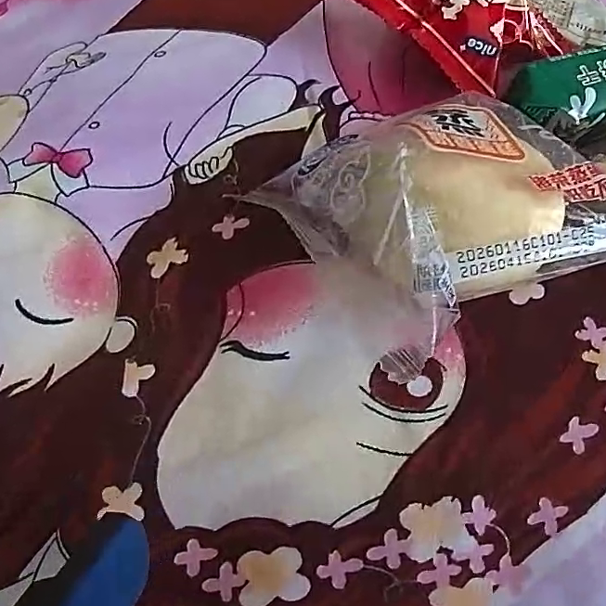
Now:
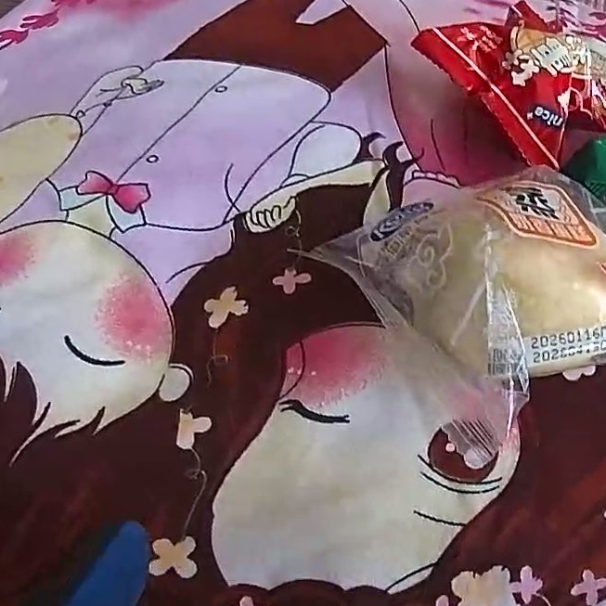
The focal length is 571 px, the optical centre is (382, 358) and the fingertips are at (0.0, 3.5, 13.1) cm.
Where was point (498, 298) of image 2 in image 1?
[417, 214]
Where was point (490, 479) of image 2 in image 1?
[435, 407]
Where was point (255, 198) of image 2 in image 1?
[193, 151]
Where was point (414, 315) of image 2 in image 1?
[347, 246]
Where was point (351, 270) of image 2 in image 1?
[283, 209]
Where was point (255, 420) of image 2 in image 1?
[197, 364]
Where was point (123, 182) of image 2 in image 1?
[67, 149]
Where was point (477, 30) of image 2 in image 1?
out of view
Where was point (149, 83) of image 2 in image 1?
[92, 56]
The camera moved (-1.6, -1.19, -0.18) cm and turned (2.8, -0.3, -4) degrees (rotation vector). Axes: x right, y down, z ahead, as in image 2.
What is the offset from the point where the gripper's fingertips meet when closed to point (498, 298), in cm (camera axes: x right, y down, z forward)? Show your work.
In image 1: (417, 214)
Lens distortion: small
Corrected for the turn = (417, 214) rotated by (-2.8, 0.3, 4) degrees = (428, 246)
Shift in x = 428 − 498 = -70 px
Pixels from centre = 428 − 382 = 46 px
Depth = (focal length × move right − pixels from centre × move ahead) / shift = (571 × (-1.6) − 46 × (-0.18)) / (-70) = (-913.6 − (-8.28)) / (-70) = -905.32 / (-70) = 12.9 cm
Right of the camera = (x − centre x) × depth / focal length = (498 − 382) × 12.9 / 571 = 2.6 cm
Down from the camera = (y − centre y) × depth / focal length = (298 − 358) × 12.9 / 571 = -1.4 cm
Offset = (right, down, depth) − fingertips = (2.6, -1.4, 12.9) − (0.0, 3.5, 13.1) = (2.6, -4.9, -0.2) cm
Between the fingers? no
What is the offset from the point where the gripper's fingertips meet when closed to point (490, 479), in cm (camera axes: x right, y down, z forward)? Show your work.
In image 1: (435, 407)
Lens distortion: small
Corrected for the turn = (435, 407) rotated by (-2.8, 0.3, 4) degrees = (434, 439)
Shift in x = 434 − 490 = -56 px
Pixels from centre = 434 − 382 = 52 px
Depth = (focal length × move right − pixels from centre × move ahead) / shift = (571 × (-1.6) − 52 × (-0.18)) / (-56) = (-913.6 − (-9.36)) / (-56) = -904.24 / (-56) = 16.1 cm
Right of the camera ≈ 3.2 cm
Down from the camera ≈ 3.5 cm
Offset = (right, down, depth) − fingertips = (3.2, 3.5, 16.1) − (0.0, 3.5, 13.1) = (3.2, 0.0, 3.0) cm
Between the fingers? no
